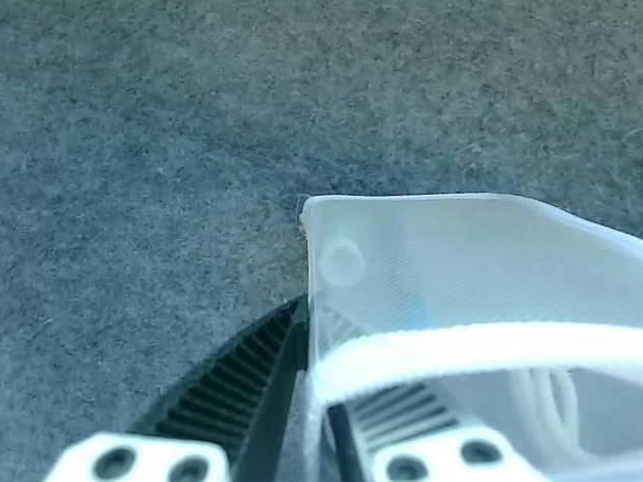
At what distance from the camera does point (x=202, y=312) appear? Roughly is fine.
0.28 m.
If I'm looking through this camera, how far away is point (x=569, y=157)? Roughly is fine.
0.30 m.
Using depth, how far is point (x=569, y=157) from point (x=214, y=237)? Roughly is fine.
0.23 m.
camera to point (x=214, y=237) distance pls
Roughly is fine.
0.29 m.
